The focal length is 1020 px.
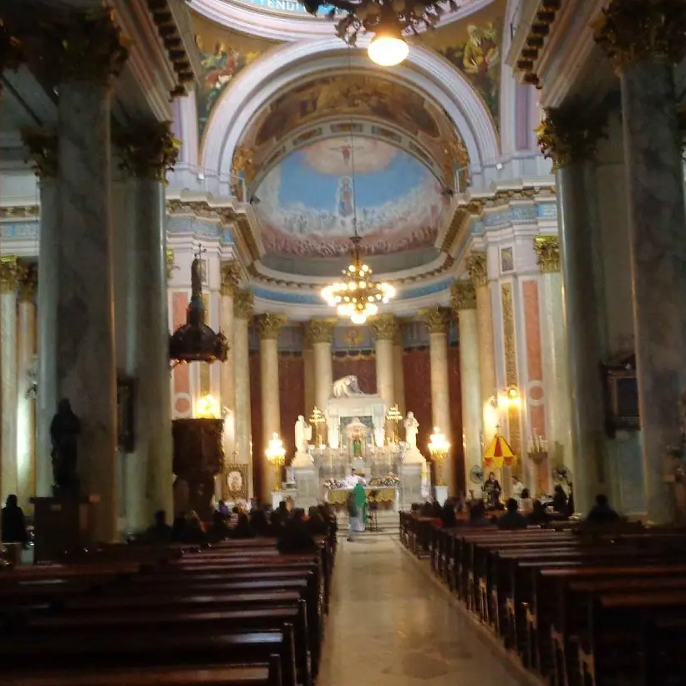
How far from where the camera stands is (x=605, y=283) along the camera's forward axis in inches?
638

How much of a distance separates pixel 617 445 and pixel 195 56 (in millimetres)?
9566

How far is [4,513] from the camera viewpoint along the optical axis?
12244 millimetres

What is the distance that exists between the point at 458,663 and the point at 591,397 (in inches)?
322

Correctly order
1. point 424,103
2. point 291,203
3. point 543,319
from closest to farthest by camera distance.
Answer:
point 543,319, point 424,103, point 291,203

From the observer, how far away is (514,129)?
27417mm

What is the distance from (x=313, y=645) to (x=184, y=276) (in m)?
19.9

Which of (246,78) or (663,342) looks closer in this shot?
(663,342)

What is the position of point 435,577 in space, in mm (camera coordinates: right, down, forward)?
(1369, 3470, 15066)

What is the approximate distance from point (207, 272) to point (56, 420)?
1571 cm

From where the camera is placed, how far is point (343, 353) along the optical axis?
40.0 meters

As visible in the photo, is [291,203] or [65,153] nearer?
[65,153]

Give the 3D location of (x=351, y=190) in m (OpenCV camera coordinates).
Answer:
(0.32, -5.88, 39.03)

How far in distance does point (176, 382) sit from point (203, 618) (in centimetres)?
2139

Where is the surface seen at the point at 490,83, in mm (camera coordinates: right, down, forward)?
(4097, -7182, 28180)

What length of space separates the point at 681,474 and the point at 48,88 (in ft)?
32.6

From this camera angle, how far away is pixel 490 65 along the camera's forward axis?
28.0m

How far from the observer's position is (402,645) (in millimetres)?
9037

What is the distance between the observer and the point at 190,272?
25427 millimetres

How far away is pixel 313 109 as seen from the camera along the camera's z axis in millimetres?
32312

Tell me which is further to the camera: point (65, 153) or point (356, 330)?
point (356, 330)

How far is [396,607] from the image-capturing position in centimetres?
1177

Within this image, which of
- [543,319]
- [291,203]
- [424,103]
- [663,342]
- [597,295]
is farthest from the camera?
[291,203]
